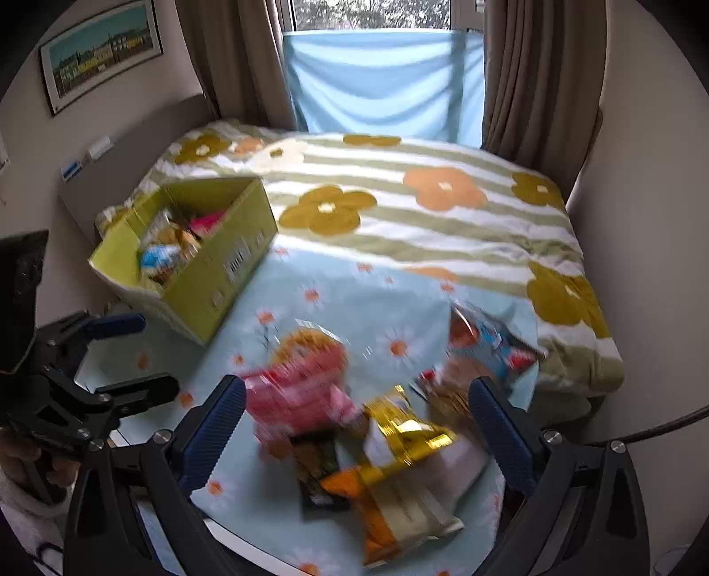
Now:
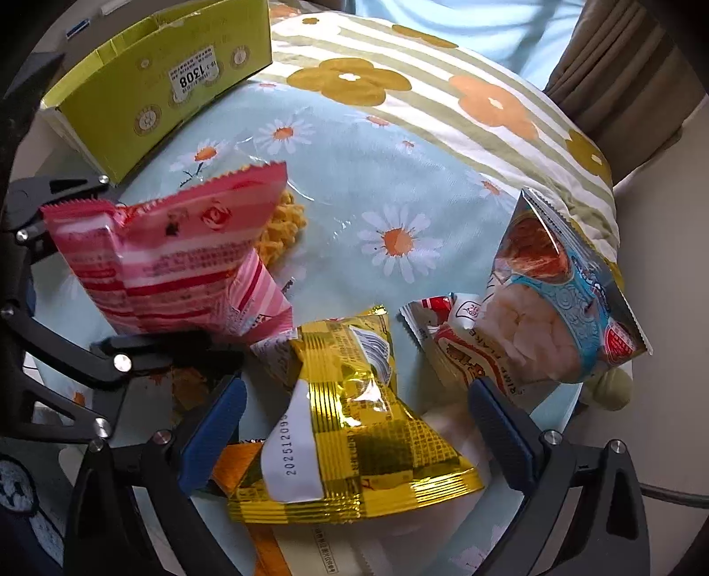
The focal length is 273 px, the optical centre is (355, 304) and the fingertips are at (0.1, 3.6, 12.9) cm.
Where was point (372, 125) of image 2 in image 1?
[363, 274]
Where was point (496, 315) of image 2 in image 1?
[449, 372]
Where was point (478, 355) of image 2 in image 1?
[450, 393]
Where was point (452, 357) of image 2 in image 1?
[443, 399]
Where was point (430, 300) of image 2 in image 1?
[423, 373]
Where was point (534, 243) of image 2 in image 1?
[461, 332]
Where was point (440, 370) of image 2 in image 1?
[439, 407]
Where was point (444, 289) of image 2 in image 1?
[429, 365]
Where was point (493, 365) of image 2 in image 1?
[458, 395]
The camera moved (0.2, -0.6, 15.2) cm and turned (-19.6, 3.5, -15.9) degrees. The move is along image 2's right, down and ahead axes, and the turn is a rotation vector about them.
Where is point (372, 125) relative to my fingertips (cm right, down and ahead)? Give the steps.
Same point in image 1: (363, 274)
Lens distortion: too large to triangulate
Depth by eye: about 22.2 cm
Right of the camera: about 1.5 cm
Down from the camera: about -17.2 cm
From the fingertips = (right, down, depth) - fingertips = (1.5, -17.2, 22.2) - (0.1, 3.6, 12.9) = (1.4, -20.8, 9.3) cm
Is that point where the fingertips would close? no
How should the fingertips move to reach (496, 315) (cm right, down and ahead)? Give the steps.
Same point in image 1: (449, 372)
Lens distortion: small
Without the rotation = (449, 372) rotated by (19.6, -3.5, 15.9) degrees = (419, 298)
Parallax in x = 419 - 496 = -77 px
Pixels from centre = 419 - 355 = 64 px
Depth = (focal length * move right - pixels from centre * move ahead) / parallax = (273 * 0.2 - 64 * 15.2) / (-77) = (54.6 - 972.8) / (-77) = -918.2 / (-77) = 11.9 cm
Right of the camera: about 6.7 cm
Down from the camera: about 0.5 cm
From the fingertips = (right, down, depth) - fingertips = (6.7, 0.5, 11.9) - (0.1, 3.6, 12.9) = (6.6, -3.1, -1.0) cm
Is that point where the fingertips would close? no
